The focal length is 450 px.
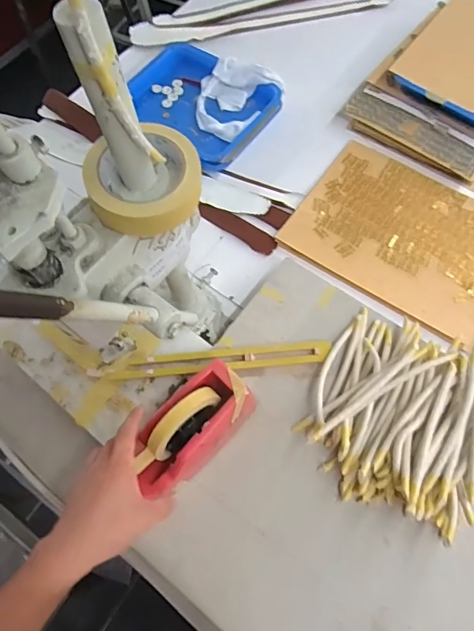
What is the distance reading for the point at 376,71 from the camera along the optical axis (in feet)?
2.725

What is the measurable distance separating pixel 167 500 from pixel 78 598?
878 mm

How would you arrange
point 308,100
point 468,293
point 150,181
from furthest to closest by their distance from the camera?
point 308,100
point 468,293
point 150,181

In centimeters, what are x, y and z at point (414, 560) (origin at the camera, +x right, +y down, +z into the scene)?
(20.9, 28.9, 52.5)

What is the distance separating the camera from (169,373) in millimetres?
630

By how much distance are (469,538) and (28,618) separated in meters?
0.481

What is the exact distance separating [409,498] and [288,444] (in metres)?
0.161

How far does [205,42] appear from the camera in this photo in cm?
93.9

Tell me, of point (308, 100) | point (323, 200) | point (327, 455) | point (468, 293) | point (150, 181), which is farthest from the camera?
point (308, 100)

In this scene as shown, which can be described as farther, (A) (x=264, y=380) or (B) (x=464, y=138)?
(B) (x=464, y=138)

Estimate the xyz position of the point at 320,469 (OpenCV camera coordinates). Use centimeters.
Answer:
(10.6, 19.7, 57.0)

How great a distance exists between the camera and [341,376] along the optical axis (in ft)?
2.000

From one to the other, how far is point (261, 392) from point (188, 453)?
0.144 metres

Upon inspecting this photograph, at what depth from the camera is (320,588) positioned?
20.72 inches

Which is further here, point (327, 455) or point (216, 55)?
point (216, 55)

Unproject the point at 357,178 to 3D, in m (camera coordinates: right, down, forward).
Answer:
(0.216, -0.245, 0.796)

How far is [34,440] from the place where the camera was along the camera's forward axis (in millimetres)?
656

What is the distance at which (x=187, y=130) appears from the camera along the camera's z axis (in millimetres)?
837

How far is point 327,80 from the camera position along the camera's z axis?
0.874 metres

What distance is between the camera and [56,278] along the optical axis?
1.289ft

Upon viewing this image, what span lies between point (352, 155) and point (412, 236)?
19.0cm

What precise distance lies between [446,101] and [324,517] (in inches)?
27.04
